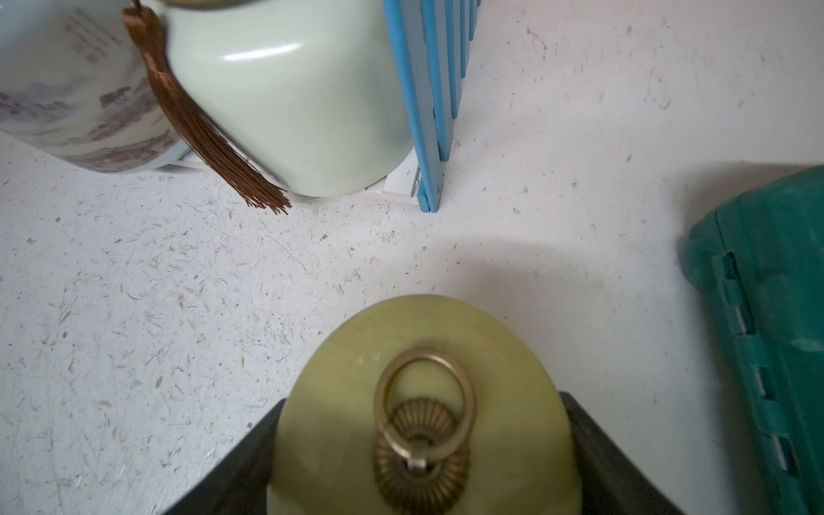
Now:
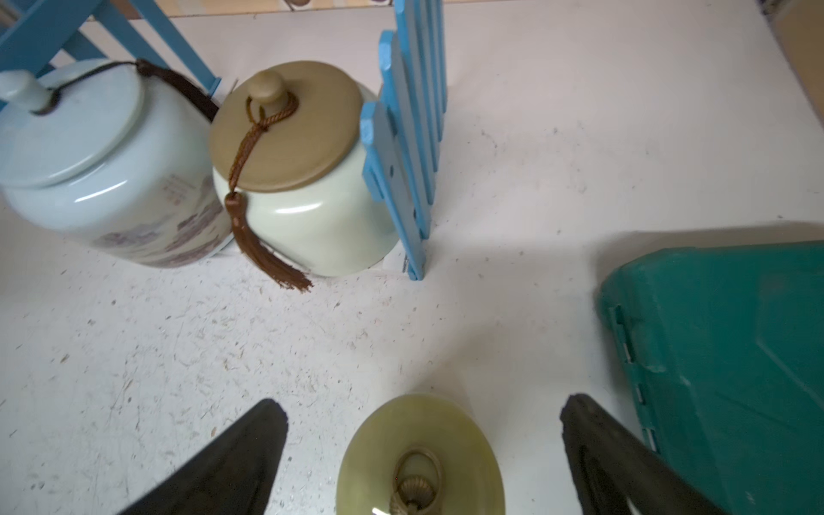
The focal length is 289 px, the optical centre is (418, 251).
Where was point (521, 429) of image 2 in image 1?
hidden
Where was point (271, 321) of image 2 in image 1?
[240, 252]
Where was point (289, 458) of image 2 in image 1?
[248, 424]
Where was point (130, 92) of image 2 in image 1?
out of view
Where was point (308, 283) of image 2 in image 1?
[284, 202]
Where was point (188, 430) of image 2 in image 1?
[129, 377]
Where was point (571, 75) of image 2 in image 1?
out of view
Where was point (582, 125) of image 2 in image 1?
[667, 22]
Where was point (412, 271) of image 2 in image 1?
[424, 195]
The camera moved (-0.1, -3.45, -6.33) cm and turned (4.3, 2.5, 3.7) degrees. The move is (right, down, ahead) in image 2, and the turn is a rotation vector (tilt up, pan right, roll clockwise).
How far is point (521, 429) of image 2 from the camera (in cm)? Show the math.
Match in image 1: hidden, so can't triangulate
Estimated depth ~ 21.2 cm
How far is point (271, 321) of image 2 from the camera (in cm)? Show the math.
Match in image 1: (240, 252)
Lens distortion: small
Without the rotation = (240, 252) rotated by (-4.3, -2.5, -3.7) degrees = (222, 286)
Shift in x = 222 - 271 = -49 px
Pixels from centre = 222 - 418 = -196 px
Depth = (focal length * move right - pixels from centre * move ahead) / shift = (289 * (-0.1) - (-196) * (-6.33)) / (-49) = (-28.9 - 1240.68) / (-49) = -1269.58 / (-49) = 25.9 cm
